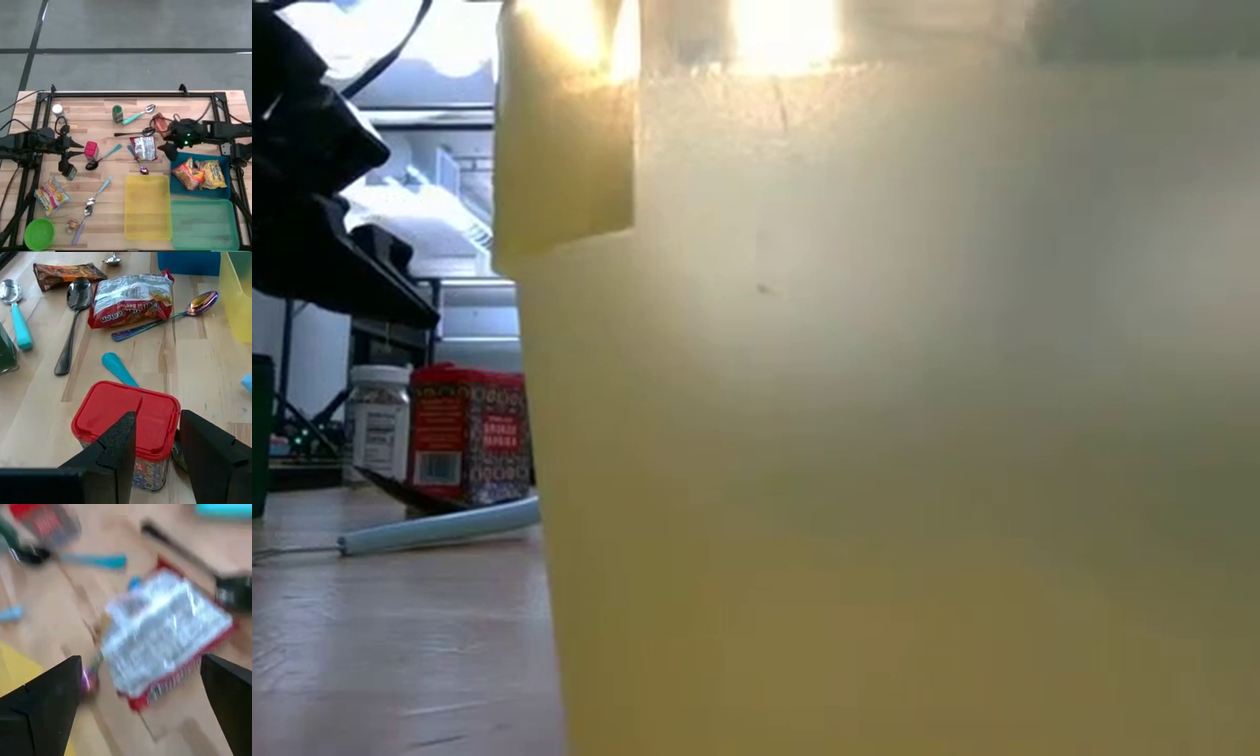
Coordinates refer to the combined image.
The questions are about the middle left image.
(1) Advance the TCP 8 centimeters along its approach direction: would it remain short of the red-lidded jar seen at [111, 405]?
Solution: No.
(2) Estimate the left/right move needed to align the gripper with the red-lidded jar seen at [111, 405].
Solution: Left: 2.8 centimeters.
